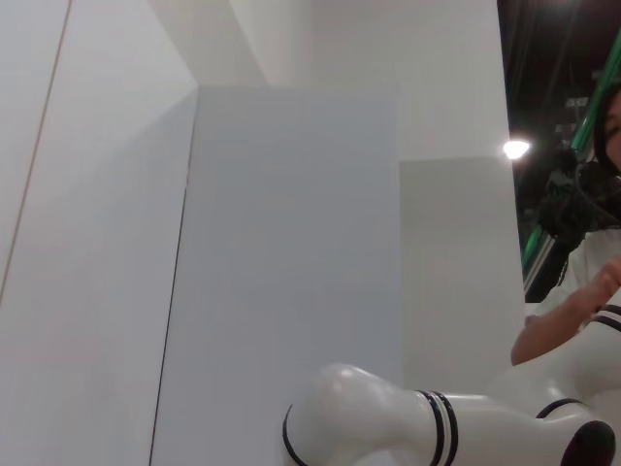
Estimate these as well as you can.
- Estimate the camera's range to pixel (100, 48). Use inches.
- It's about 32.7in away.
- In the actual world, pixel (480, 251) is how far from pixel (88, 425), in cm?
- roughly 143.6cm
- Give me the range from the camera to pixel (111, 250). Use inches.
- 33.1in or so.
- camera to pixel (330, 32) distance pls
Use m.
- 2.415m or so.
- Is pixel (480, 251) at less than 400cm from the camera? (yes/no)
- Yes.
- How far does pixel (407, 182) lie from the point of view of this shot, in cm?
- Around 207.0cm.
